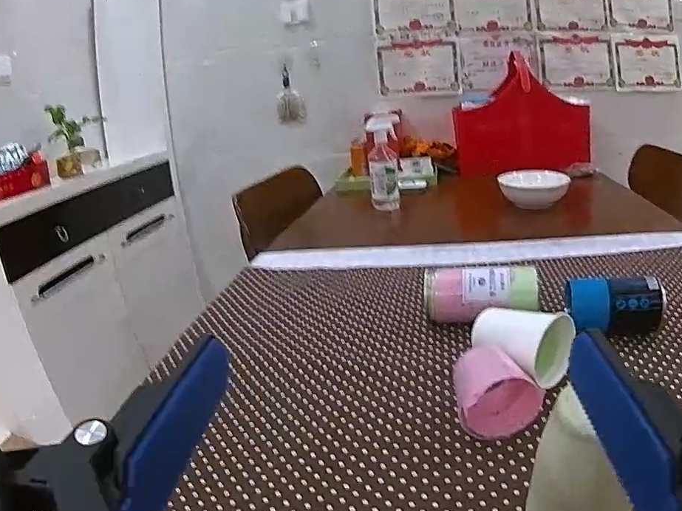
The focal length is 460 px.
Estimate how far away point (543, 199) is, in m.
0.957
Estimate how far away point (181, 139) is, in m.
1.623
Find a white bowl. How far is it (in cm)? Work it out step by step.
Position in the image: (530, 187)
Edge pixels: (501, 189), (567, 189)
Span in the image = 567 - 501 = 66 px
Physical span ≈ 14.8 cm
Distance = focal length · physical span / span in the image = 460 · 14.8 / 66 = 103.2 cm
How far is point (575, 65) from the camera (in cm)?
141.4
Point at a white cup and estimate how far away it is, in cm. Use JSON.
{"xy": [538, 340], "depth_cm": 38.3}
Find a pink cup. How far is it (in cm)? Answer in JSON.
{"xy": [501, 400], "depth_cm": 34.4}
